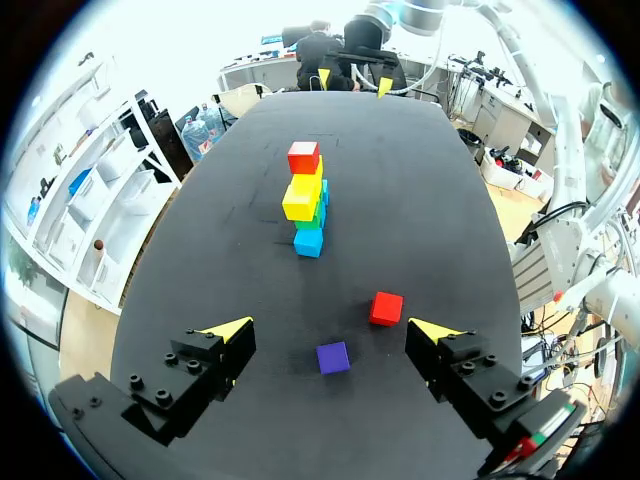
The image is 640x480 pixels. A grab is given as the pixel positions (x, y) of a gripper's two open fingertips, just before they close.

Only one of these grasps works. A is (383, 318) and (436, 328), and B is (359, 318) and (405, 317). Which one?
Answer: B

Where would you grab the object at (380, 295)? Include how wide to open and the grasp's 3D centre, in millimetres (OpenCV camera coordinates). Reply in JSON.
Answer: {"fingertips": [[362, 307], [404, 315]], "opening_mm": 52, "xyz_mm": [64, 80, 235]}

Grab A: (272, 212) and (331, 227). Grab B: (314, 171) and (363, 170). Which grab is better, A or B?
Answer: A

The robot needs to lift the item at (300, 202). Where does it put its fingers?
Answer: [[277, 173], [331, 176]]

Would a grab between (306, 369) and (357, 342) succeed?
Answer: Yes

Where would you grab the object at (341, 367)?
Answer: [[310, 361], [356, 354]]

